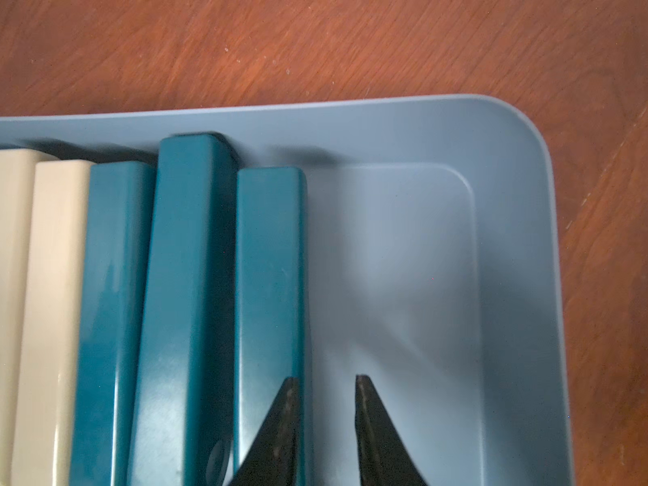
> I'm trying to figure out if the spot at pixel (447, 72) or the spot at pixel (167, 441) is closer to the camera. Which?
The spot at pixel (167, 441) is the nearer one.
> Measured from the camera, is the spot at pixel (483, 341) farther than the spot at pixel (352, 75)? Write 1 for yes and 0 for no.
0
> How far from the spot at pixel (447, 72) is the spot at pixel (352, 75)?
Around 5.1 cm.
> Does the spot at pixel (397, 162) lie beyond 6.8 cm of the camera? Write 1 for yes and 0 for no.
1
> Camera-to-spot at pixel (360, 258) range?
Looks like 13.5 cm.
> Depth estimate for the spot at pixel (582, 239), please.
Its depth is about 12.6 cm.
